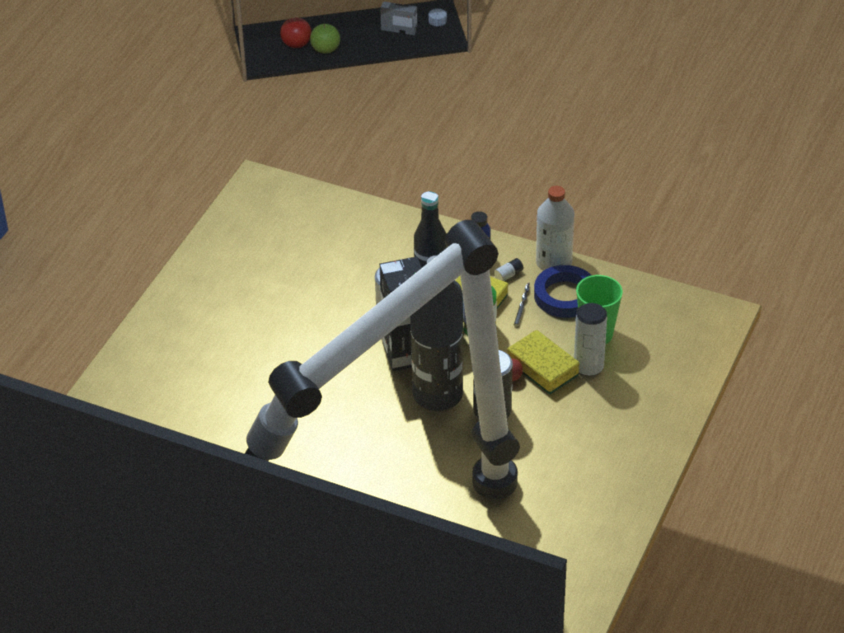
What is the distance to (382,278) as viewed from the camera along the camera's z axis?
12.300 ft

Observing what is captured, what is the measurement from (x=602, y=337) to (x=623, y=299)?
0.212 meters

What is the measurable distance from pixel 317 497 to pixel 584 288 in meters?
0.961

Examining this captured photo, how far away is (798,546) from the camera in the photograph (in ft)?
14.207

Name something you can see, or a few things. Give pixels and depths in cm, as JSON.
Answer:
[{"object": "bottle", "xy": [438, 349], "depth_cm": 366.8}]

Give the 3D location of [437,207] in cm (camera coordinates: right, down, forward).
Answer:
(2.7, -19.1, 382.8)

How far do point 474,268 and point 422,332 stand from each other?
436 millimetres

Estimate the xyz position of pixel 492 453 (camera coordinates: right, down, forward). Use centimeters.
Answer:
(11.4, 22.3, 354.3)

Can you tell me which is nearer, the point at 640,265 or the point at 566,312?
the point at 566,312

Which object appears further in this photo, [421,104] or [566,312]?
[421,104]

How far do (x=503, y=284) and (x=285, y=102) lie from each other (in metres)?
1.552

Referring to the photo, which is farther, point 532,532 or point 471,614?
point 532,532

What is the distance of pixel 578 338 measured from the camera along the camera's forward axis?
3.774 m

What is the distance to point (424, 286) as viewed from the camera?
319.9cm

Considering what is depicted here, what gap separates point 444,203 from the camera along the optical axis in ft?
16.658

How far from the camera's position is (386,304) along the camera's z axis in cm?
318.8

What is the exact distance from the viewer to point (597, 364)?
12.494 feet

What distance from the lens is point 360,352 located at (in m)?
3.173
